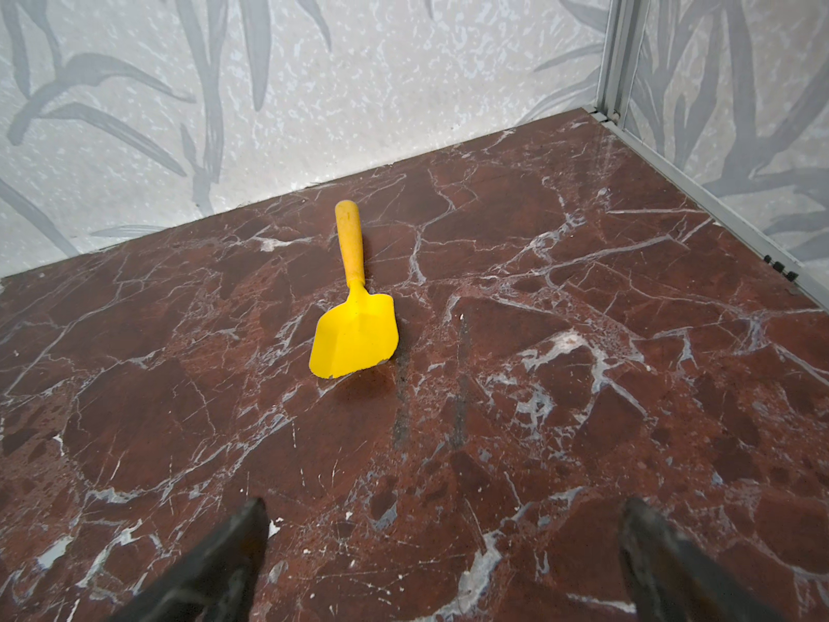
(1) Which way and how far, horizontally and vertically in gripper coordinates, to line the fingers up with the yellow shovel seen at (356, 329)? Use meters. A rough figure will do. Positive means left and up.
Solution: [0.07, -0.06]
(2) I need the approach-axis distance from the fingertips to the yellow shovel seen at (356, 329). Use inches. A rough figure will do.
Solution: 8
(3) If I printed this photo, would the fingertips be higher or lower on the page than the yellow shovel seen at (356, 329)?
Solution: lower
